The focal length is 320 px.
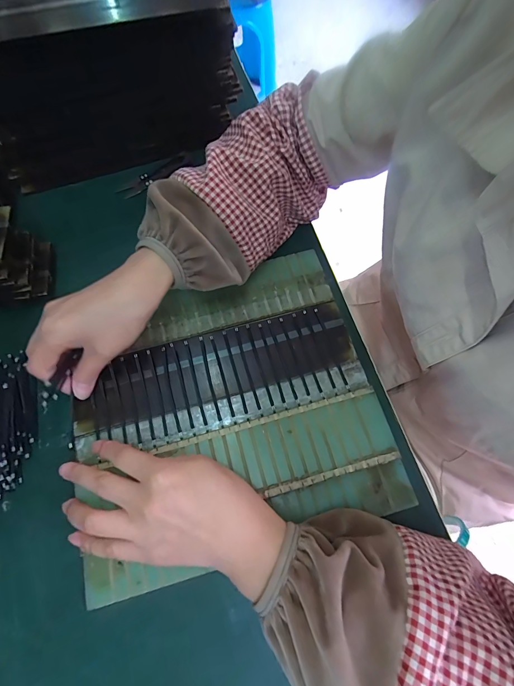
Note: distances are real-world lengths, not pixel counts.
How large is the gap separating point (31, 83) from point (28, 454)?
1.137ft

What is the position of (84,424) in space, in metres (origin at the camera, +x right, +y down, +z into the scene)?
(-0.155, 0.074, 0.290)

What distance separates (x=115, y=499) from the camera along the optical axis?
0.237 metres

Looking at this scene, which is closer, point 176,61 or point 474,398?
point 474,398

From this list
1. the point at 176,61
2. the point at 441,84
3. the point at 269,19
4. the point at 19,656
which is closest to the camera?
the point at 441,84

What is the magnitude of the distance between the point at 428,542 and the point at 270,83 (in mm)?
1517

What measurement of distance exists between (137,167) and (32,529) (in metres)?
0.400

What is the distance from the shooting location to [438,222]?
224 millimetres

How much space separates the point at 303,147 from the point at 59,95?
254 mm

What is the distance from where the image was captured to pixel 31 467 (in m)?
0.278

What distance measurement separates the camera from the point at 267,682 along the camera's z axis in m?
0.231

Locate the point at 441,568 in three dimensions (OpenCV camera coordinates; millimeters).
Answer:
(118, 144, 206)

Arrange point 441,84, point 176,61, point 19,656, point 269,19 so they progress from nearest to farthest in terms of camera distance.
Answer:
point 441,84 → point 19,656 → point 176,61 → point 269,19

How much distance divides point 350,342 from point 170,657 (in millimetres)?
289

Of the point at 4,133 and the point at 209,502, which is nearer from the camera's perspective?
the point at 209,502

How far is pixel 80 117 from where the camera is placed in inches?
13.88

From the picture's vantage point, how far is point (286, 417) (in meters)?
0.286

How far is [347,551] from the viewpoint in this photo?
0.205 meters

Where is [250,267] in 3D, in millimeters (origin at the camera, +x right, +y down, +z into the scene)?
(-6, -74, 319)

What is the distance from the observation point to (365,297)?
47.7cm

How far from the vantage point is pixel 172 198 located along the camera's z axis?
0.912 ft

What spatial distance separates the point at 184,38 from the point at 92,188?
184mm

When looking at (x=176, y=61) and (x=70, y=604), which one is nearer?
(x=70, y=604)
